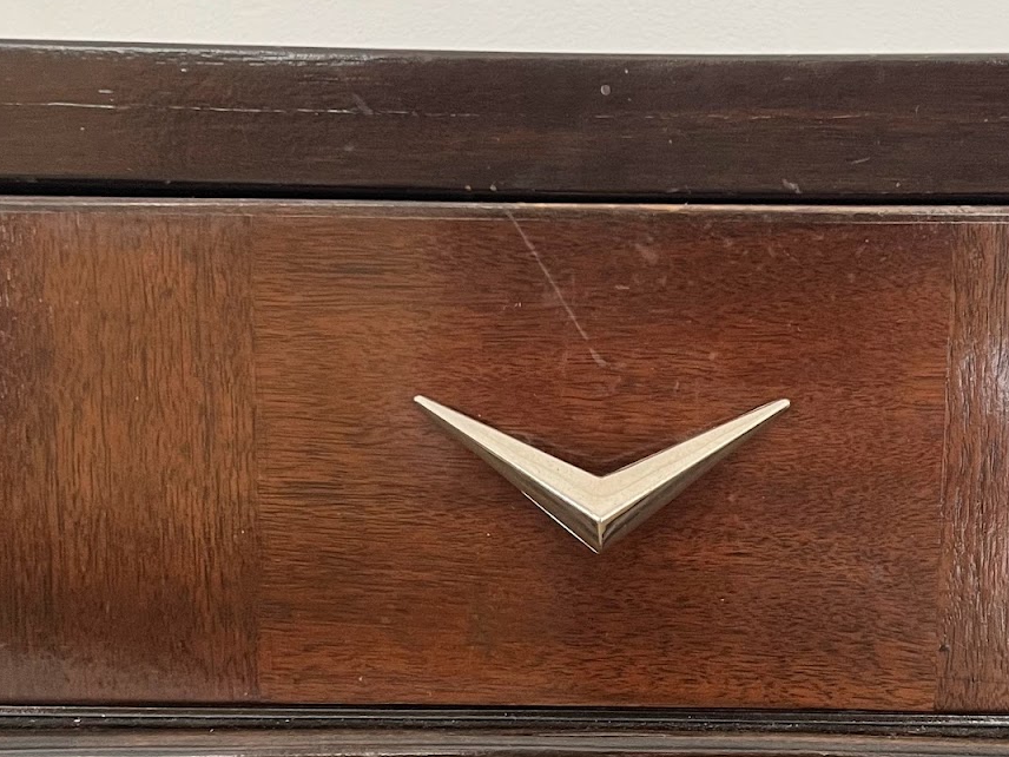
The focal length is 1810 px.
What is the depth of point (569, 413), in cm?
44.6
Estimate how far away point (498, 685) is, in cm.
45.7
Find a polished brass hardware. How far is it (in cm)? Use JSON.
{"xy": [594, 491], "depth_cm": 44.2}
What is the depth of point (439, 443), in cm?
44.9
